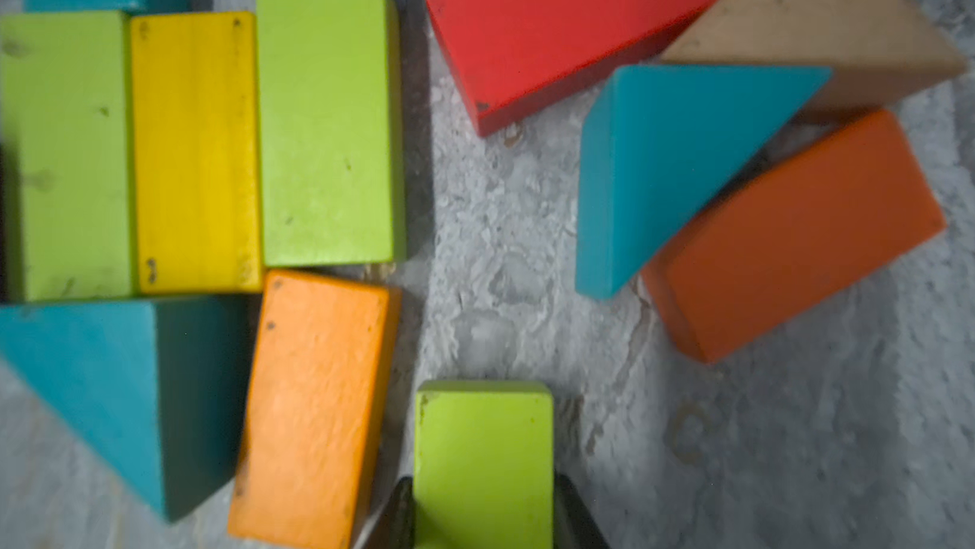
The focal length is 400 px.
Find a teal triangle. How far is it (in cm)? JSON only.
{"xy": [678, 126], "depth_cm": 7.5}
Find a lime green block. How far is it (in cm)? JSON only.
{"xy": [482, 485], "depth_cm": 8.3}
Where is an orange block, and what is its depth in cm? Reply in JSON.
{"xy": [310, 440], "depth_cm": 9.1}
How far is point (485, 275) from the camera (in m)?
0.102
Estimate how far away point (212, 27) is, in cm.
8.8
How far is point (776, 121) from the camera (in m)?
0.077
